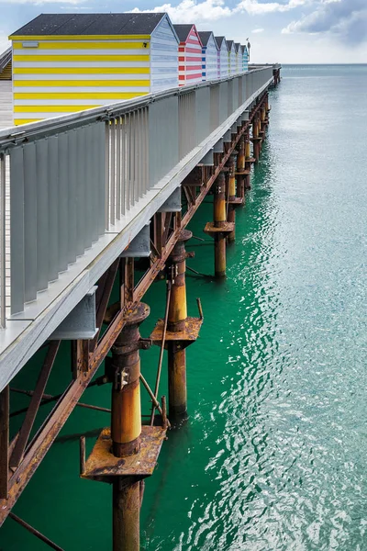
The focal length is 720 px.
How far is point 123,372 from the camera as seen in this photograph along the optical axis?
6926mm

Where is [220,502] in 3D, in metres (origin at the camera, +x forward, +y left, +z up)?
(8.57, -0.44, -2.70)

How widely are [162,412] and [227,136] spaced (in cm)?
971

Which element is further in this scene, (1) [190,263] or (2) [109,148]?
(1) [190,263]

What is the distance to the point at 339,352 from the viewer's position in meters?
13.2

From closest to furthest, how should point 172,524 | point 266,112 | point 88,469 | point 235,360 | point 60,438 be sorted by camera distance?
point 88,469, point 172,524, point 60,438, point 235,360, point 266,112

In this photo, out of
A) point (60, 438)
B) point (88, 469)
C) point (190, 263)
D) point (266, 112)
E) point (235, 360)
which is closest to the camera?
point (88, 469)

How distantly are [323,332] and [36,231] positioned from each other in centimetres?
1114

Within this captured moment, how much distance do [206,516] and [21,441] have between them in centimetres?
460

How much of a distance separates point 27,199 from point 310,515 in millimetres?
6106

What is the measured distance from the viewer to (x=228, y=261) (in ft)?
64.0

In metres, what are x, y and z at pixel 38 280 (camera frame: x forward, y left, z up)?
(3.82, 0.77, -0.03)

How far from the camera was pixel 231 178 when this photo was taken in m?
21.4

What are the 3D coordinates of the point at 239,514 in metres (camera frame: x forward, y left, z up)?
(8.34, -0.65, -2.76)

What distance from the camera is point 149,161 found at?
23.0ft

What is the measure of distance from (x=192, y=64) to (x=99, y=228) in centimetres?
1467

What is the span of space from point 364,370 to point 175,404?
3.75 meters

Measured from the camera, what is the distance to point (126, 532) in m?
7.00

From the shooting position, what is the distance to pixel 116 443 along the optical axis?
7.04 meters

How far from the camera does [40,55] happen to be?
11039mm

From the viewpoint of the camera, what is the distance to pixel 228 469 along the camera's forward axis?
9242mm

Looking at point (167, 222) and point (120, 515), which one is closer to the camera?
point (120, 515)
